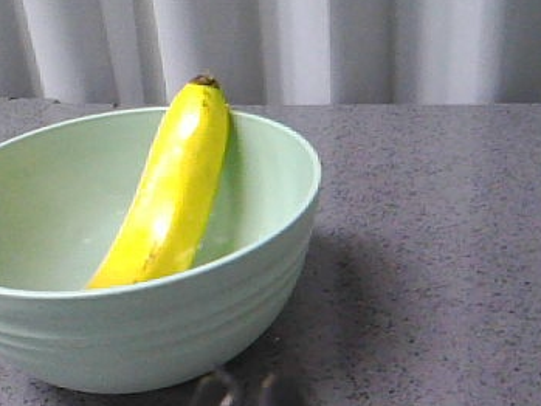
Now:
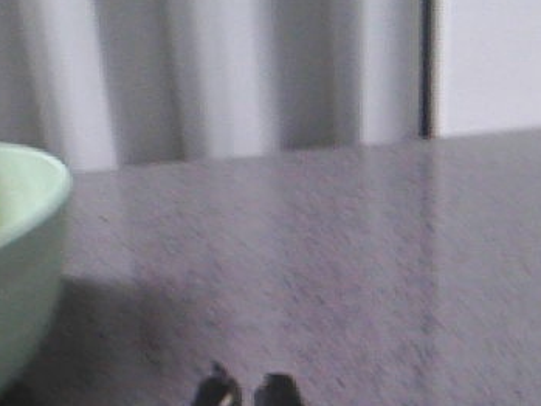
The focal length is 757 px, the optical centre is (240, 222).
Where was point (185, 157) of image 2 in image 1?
[397, 97]
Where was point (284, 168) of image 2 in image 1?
[498, 124]
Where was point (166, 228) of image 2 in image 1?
[379, 181]
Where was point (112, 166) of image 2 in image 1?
[328, 103]
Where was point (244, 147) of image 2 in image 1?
[458, 94]
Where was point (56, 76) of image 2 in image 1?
[285, 11]
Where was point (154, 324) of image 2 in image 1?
[369, 284]
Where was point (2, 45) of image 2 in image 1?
out of view
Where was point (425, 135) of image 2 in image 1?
out of view
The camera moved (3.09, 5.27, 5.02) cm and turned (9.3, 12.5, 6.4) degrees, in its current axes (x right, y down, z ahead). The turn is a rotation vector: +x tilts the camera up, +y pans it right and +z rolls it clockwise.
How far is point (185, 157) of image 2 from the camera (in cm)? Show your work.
In image 1: (397, 97)
Lens distortion: small
With the camera's turn undone = (397, 97) rotated by (-9.3, -12.5, -6.4) degrees = (221, 215)
Shift in y = 215 - 157 = 58 px
Pixels from centre = 215 - 222 = -7 px
Depth = (focal length * move down - pixels from centre * move ahead) / shift = (757 * 5.27 - (-7) * 5.02) / 58 = (3989.39 - (-35.14)) / 58 = 4024.53 / 58 = 69.4 cm
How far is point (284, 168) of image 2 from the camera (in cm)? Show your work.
In image 1: (498, 124)
Lens distortion: small
With the camera's turn undone = (498, 124) rotated by (-9.3, -12.5, -6.4) degrees = (317, 232)
Shift in y = 232 - 168 = 64 px
Pixels from centre = 232 - 222 = 10 px
Depth = (focal length * move down - pixels from centre * move ahead) / shift = (757 * 5.27 - 10 * 5.02) / 64 = (3989.39 - 50.2) / 64 = 3939.19 / 64 = 61.5 cm
